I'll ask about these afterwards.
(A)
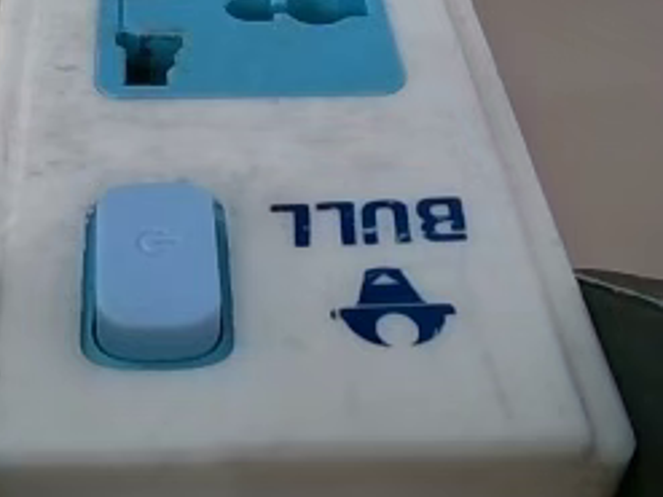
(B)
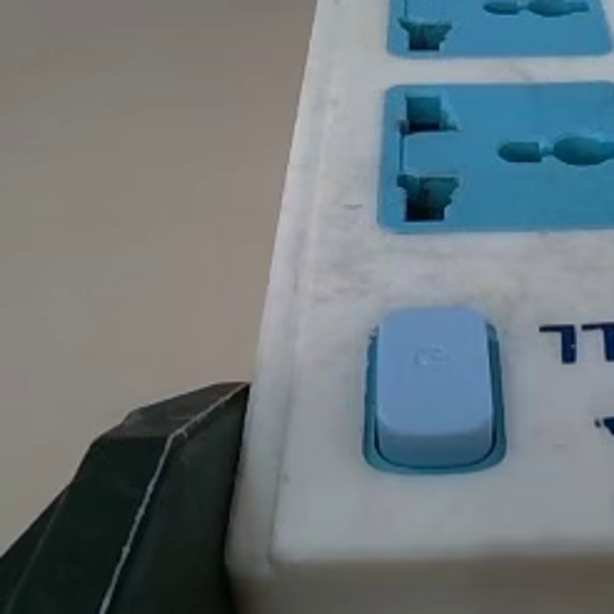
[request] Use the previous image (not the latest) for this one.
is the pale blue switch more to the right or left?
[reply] left
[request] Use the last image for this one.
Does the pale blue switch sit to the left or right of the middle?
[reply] right
